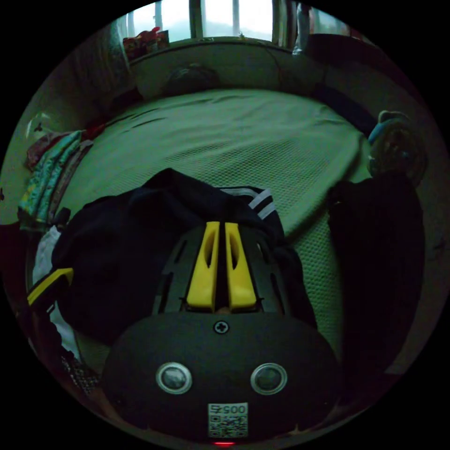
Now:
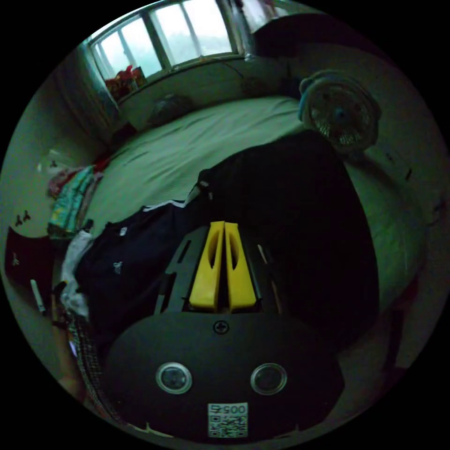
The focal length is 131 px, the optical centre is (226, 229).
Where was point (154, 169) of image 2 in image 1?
[178, 142]
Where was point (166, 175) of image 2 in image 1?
[206, 154]
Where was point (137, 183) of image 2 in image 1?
[147, 158]
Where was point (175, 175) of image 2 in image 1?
[224, 157]
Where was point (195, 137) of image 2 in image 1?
[236, 115]
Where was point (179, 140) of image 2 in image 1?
[211, 113]
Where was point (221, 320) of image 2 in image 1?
on the gripper
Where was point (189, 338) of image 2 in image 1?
on the gripper
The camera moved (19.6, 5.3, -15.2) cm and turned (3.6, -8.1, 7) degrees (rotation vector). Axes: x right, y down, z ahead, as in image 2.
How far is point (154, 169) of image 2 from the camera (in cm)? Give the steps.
Same point in image 1: (178, 142)
Lens distortion: too large to triangulate
Depth by eye ≈ 47.7 cm
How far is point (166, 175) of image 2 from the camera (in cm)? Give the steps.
Same point in image 1: (206, 154)
Lens distortion: too large to triangulate
Depth by eye ≈ 43.2 cm
